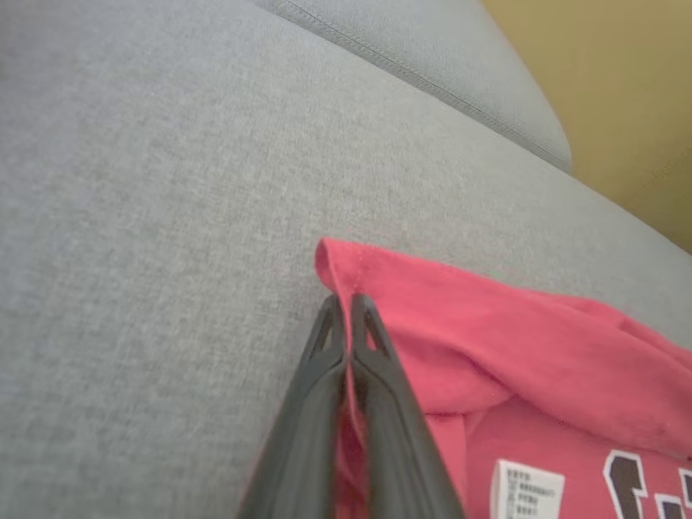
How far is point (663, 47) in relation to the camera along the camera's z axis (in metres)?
0.556

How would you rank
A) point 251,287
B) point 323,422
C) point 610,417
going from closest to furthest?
point 323,422 → point 251,287 → point 610,417

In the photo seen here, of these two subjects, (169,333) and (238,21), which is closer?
(169,333)

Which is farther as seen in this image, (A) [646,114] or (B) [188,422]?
(A) [646,114]

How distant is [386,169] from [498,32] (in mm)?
837

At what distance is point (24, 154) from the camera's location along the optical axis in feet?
0.344

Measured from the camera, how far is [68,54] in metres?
0.138

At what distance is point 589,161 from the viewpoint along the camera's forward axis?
2.036ft

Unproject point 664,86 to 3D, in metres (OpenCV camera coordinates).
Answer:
(0.499, -0.272, 0.537)

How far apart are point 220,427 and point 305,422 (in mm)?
37

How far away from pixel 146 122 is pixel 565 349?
7.17 inches

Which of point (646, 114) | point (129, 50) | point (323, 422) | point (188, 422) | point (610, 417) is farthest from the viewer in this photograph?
point (646, 114)

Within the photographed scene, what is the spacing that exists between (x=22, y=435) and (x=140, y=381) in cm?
2.5

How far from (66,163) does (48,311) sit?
0.168 ft

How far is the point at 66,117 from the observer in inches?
4.69

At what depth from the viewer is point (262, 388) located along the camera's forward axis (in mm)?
97

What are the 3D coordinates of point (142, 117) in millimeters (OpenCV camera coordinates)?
(-77, -54, 134)

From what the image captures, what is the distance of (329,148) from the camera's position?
0.175m

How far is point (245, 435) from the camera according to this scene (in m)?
0.089

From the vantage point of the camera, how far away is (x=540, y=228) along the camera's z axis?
0.228m

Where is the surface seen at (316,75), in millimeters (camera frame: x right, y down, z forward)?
(-18, -112, 218)

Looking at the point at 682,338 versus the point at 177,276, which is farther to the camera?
the point at 682,338

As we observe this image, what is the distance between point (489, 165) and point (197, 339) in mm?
232
